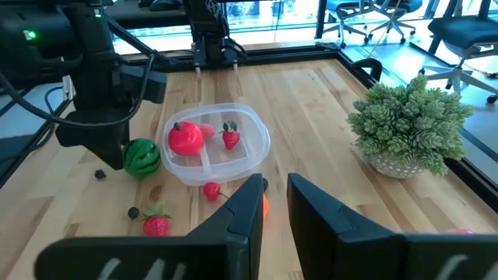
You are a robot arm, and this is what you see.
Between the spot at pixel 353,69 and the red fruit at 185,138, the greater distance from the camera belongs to the spot at pixel 353,69.
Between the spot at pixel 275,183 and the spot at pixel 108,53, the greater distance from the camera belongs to the spot at pixel 275,183.
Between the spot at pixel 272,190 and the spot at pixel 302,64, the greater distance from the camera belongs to the spot at pixel 302,64.
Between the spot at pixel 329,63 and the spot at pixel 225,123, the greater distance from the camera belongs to the spot at pixel 329,63.
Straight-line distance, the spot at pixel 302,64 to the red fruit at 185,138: 476 mm.
